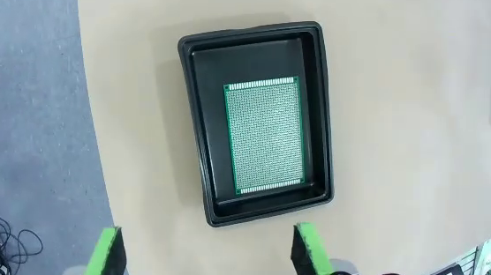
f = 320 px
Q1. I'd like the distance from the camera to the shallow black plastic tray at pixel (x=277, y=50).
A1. Depth: 309 mm.

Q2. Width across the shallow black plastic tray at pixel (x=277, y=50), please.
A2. Approximately 133 mm.

